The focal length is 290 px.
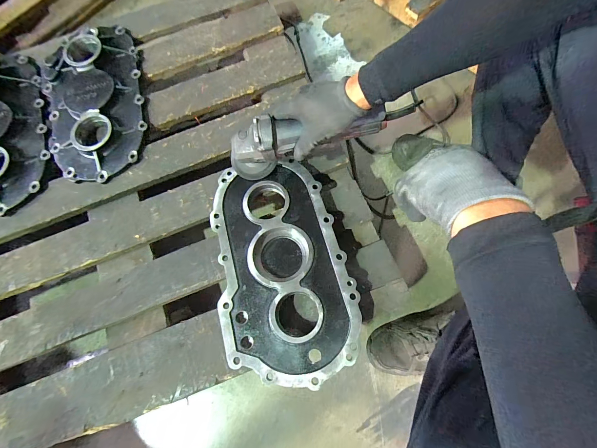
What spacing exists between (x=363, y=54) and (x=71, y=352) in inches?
42.13

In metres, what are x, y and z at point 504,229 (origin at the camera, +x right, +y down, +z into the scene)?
(0.150, 0.004, 0.208)

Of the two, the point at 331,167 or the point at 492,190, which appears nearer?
the point at 492,190

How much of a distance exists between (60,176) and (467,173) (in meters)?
0.745

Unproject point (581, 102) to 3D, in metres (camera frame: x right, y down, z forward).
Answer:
(0.343, -0.147, 0.346)

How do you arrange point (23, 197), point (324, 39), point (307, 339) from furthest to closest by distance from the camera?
point (324, 39)
point (23, 197)
point (307, 339)

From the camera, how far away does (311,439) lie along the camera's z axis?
584 millimetres

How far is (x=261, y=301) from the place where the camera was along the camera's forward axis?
488 millimetres

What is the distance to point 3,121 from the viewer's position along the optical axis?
2.013 feet

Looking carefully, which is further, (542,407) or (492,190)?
(492,190)

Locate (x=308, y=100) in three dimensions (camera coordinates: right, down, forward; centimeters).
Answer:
(1.4, -17.9, 41.2)

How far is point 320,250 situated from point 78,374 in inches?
18.92

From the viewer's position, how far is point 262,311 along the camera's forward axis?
1.582 ft

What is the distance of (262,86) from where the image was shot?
0.655 meters

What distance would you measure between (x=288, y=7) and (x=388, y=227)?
2.474 feet

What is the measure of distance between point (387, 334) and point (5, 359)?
718mm

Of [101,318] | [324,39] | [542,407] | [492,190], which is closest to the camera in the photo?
[542,407]

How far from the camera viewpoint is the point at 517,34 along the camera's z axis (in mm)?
294

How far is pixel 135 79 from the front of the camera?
25.89 inches

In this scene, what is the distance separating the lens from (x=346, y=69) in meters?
0.822

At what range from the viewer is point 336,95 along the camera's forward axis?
0.392 meters

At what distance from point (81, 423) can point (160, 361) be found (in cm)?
15.9

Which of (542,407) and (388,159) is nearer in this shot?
(542,407)
